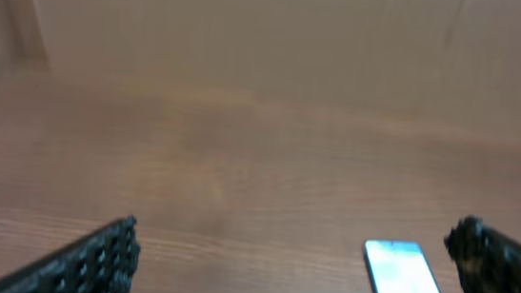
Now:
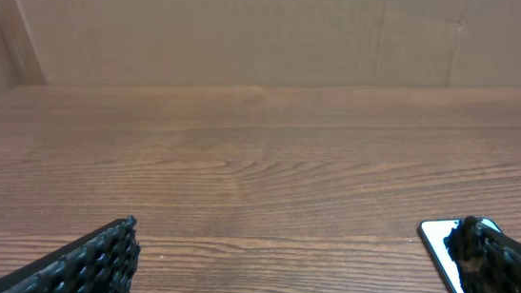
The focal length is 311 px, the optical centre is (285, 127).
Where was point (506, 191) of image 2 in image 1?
[440, 222]
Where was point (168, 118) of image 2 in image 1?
[164, 116]
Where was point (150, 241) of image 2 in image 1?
[148, 234]
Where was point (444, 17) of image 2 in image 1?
[422, 57]
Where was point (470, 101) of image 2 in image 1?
[432, 134]
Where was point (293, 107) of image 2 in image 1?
[279, 119]
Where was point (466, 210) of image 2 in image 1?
[405, 235]
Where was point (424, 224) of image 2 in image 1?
[367, 243]
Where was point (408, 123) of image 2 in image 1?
[375, 149]
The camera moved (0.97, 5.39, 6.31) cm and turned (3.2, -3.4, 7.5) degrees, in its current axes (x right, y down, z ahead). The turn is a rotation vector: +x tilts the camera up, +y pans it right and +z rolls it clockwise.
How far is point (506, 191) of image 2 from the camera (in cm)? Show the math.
Match in image 1: (440, 222)
Lens distortion: small
Corrected for the turn = (440, 222) rotated by (-3.2, 3.4, -7.5) degrees = (480, 221)
Disparity in y = 221 - 191 = 30 px
Pixels from centre = 221 - 127 = 94 px
Depth = (focal length × move down - pixels from centre × move ahead) / disparity = (311 × 5.39 - 94 × 6.31) / 30 = (1676.29 - 593.14) / 30 = 1083.15 / 30 = 36.1 cm
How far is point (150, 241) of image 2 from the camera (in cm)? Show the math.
Match in image 1: (148, 234)
Lens distortion: small
Corrected for the turn = (148, 234) rotated by (-3.2, 3.4, -7.5) degrees = (183, 267)
Disparity in x = 183 - 150 = 33 px
Pixels from centre = 183 - 285 = -102 px
Depth = (focal length × move right - pixels from centre × move ahead) / disparity = (311 × 0.97 - (-102) × 6.31) / 33 = (301.67 - (-643.62)) / 33 = 945.29 / 33 = 28.6 cm
